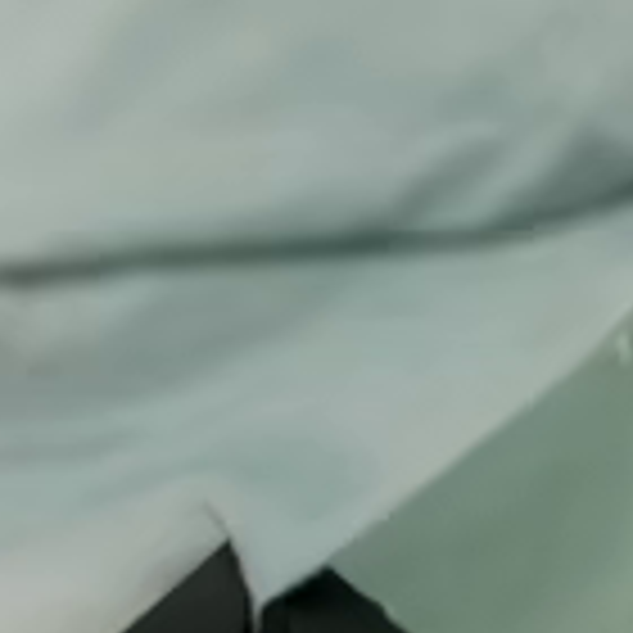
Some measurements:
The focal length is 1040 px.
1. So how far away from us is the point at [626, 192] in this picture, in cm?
about 26.3 cm
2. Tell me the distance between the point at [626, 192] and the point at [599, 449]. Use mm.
about 66 mm
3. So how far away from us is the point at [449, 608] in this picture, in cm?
about 29.3 cm
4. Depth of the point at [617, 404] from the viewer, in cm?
about 26.8 cm
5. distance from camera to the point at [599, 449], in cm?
about 27.1 cm
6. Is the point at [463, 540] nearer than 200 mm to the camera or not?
no
